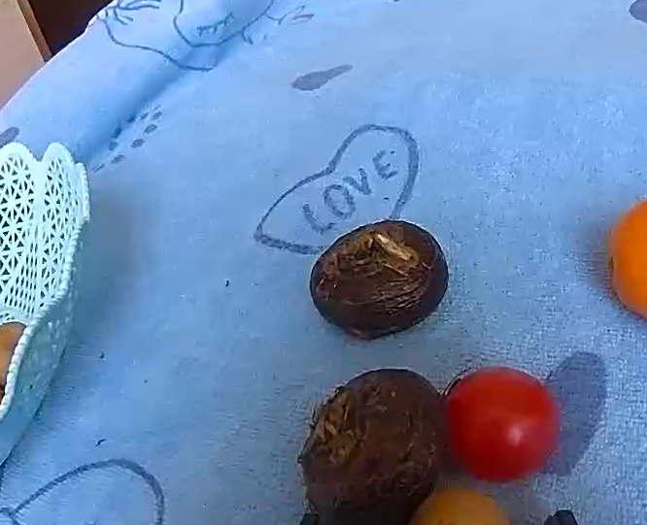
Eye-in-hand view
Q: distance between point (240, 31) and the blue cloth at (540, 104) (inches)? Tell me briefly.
Around 10.5 inches.

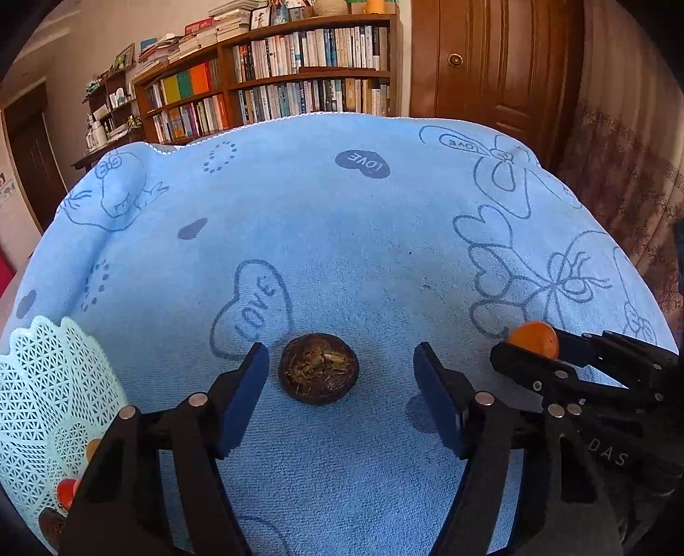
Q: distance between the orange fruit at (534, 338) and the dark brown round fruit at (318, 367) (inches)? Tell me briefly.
Around 4.9 inches.

